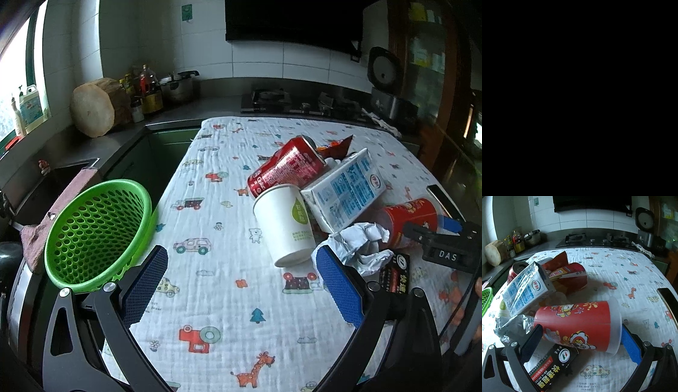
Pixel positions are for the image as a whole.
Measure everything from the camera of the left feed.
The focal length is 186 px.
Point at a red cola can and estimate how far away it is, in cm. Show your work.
Pixel: (286, 169)
Edges: (250, 193), (317, 150)
Span in pixels = sqrt((317 - 250)^2 + (193 - 150)^2) = 80 px
True span ≈ 10.8 cm
Depth = focal length * true span / span in pixels = 186 * 10.8 / 80 = 25.1 cm
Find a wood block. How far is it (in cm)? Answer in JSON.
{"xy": [94, 106], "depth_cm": 58.2}
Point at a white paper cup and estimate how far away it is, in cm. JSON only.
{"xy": [286, 224], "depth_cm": 19.8}
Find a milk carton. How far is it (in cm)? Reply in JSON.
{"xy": [347, 191], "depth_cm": 19.5}
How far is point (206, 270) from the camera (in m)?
0.215
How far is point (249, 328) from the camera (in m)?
0.159
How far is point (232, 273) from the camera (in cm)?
21.3
